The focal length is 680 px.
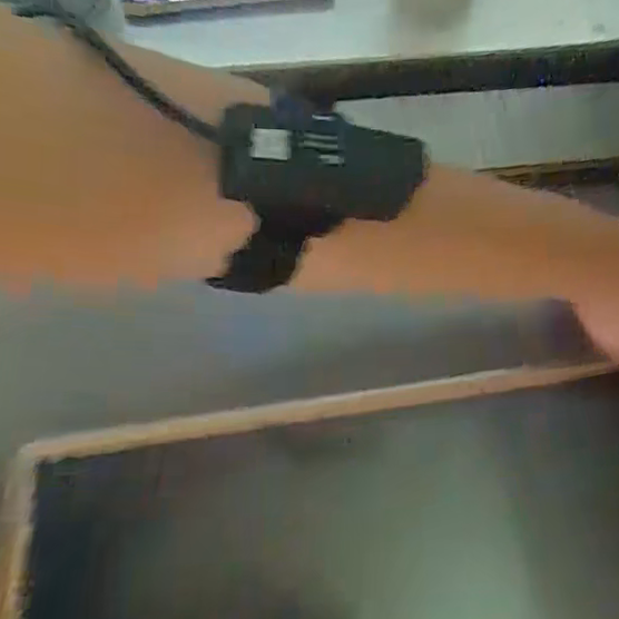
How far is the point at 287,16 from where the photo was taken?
0.519 meters

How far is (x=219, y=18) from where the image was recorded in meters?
0.525

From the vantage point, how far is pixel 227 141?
0.749 feet

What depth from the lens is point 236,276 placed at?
0.302 meters

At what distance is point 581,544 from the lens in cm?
45.8

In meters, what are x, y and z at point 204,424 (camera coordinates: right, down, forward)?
(-0.060, 0.064, 0.429)

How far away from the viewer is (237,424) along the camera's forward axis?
1.410 ft

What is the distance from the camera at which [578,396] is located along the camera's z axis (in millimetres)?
435

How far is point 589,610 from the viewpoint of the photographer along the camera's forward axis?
0.455m

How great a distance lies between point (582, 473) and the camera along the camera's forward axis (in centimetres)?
44.6
